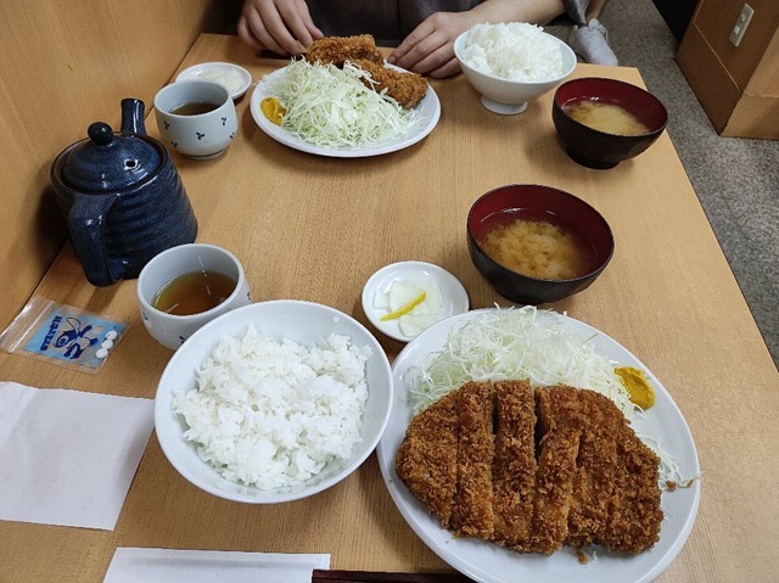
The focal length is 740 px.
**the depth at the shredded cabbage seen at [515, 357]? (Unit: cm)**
The depth is 55.5 centimeters.

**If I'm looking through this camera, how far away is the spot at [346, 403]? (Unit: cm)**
I'd estimate 50.2 centimeters.

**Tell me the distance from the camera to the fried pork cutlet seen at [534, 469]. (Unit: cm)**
Its depth is about 48.2 centimeters.

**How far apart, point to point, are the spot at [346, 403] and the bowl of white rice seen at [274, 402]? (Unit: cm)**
The distance is about 4.9 centimeters.

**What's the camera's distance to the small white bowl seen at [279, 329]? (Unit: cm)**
55.3 centimeters, roughly.

